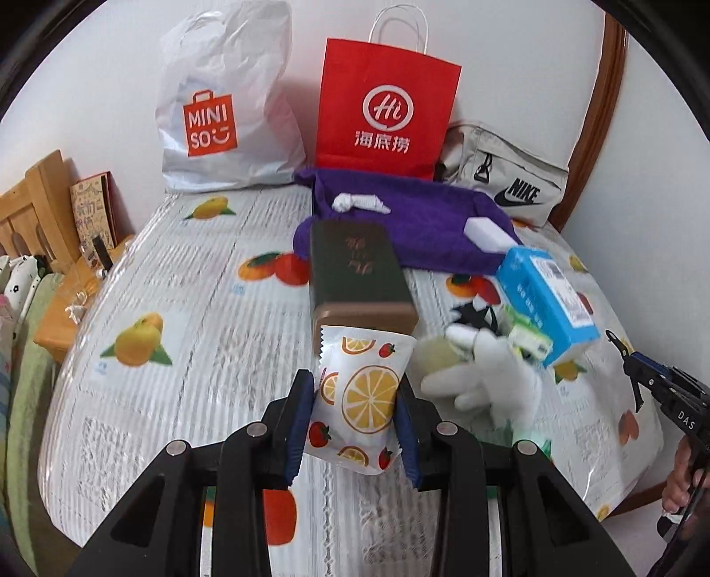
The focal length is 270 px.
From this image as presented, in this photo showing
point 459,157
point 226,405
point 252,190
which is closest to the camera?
point 226,405

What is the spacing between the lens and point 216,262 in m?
0.290

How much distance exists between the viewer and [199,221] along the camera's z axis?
0.338 meters

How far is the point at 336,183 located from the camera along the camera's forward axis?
418 mm

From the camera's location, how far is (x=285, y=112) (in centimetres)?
34.0

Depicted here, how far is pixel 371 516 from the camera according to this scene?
6.02 inches

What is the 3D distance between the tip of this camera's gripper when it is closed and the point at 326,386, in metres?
0.023

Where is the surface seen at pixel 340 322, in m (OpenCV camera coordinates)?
(-0.007, 0.011, 0.197)

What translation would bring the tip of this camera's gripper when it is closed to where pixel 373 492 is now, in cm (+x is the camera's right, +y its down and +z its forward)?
(1.7, 9.9, 3.5)

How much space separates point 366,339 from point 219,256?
259 millimetres

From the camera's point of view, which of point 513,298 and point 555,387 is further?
point 513,298

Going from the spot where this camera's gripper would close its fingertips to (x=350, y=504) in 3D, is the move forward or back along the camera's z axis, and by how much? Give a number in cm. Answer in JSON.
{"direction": "forward", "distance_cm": 2.7}

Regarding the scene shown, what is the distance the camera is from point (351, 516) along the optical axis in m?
0.152

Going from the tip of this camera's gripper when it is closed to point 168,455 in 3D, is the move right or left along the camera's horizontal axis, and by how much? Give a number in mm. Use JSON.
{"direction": "left", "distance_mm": 53}

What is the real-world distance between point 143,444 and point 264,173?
399 millimetres

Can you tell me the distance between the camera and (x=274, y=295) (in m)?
0.271

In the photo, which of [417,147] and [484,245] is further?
[417,147]

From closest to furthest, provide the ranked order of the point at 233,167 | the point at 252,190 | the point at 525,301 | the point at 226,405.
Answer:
the point at 226,405 < the point at 525,301 < the point at 233,167 < the point at 252,190

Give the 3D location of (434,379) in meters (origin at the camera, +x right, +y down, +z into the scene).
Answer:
(0.066, 0.056, 0.203)

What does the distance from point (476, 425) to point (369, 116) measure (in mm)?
461

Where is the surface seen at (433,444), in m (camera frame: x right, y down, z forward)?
(0.025, 0.041, 0.072)

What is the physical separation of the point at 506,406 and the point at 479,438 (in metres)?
0.049

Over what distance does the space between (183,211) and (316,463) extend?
395mm

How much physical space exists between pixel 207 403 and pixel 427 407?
0.581 feet

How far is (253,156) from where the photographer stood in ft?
1.149

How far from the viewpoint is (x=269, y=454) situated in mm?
70
